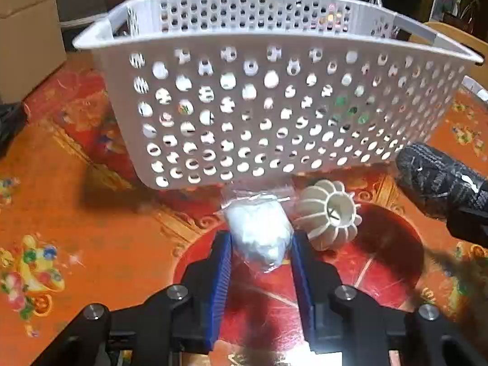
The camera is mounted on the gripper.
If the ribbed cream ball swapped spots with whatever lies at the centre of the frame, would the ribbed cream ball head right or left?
left
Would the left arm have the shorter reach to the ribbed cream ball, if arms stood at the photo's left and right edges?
no
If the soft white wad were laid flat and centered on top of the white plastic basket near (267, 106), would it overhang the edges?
no
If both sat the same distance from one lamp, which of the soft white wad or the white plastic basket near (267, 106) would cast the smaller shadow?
the soft white wad
